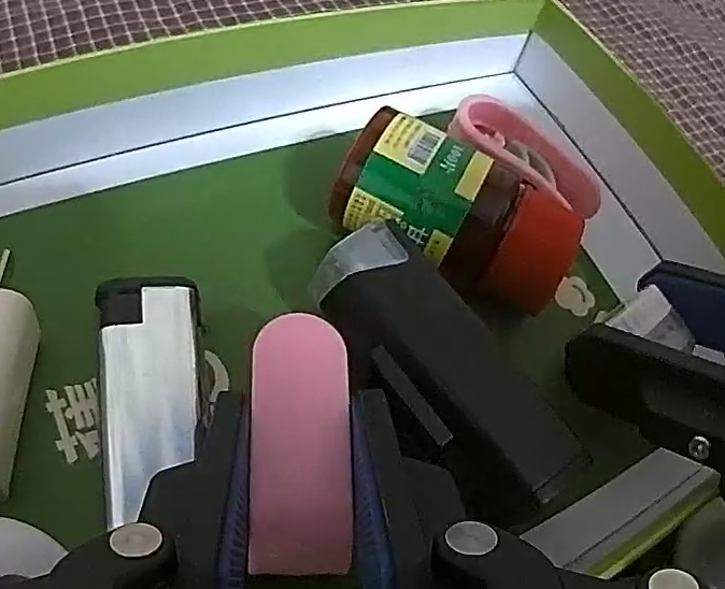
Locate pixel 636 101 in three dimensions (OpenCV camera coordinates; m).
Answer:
(0.082, -0.055, 0.178)

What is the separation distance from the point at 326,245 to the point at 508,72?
0.333ft

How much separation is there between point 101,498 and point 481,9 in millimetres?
169

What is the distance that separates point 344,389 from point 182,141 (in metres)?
0.094

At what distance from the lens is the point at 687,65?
0.273 meters

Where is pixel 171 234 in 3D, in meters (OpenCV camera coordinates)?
(-0.047, -0.014, 0.157)

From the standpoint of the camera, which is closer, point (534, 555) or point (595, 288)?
point (534, 555)

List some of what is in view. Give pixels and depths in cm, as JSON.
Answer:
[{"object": "black box", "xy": [458, 371], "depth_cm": 12.3}, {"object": "flat pink rounded bar", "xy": [299, 446], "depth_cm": 10.9}, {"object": "silver lighter", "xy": [148, 382], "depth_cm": 12.5}]

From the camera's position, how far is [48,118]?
0.146 m

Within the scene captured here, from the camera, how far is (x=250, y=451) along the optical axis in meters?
0.107

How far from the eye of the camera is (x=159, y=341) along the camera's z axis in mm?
130

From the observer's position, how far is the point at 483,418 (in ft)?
0.389

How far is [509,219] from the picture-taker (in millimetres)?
144

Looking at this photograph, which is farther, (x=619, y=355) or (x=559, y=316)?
(x=559, y=316)

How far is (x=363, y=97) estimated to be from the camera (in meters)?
0.193

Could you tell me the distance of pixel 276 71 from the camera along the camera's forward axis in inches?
6.69

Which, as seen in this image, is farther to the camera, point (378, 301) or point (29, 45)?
point (29, 45)
